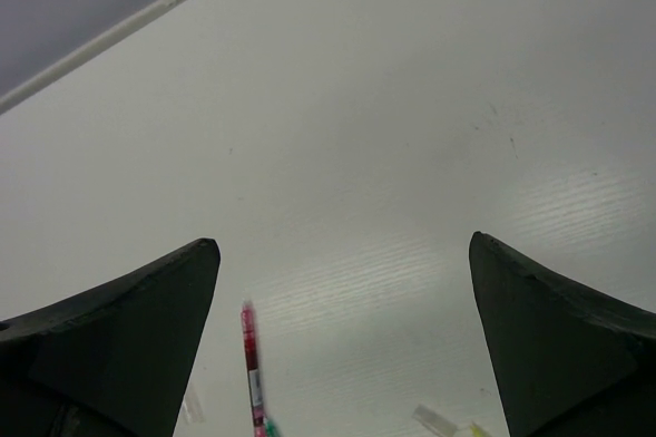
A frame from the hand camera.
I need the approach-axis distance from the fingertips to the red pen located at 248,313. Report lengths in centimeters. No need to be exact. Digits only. 9
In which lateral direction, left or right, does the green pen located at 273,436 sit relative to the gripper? left
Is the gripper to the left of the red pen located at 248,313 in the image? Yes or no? no
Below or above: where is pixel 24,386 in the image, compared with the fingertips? below
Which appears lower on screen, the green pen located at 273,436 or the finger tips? the green pen located at 273,436
